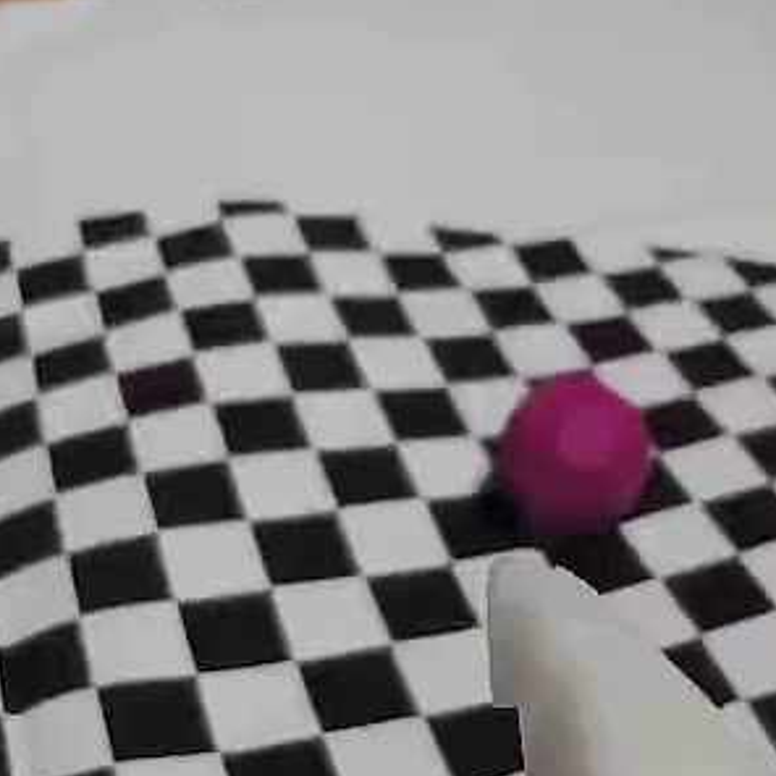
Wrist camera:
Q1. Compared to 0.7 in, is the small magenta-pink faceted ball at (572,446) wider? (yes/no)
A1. yes

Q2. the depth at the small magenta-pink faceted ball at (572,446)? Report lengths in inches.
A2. 11.8 in

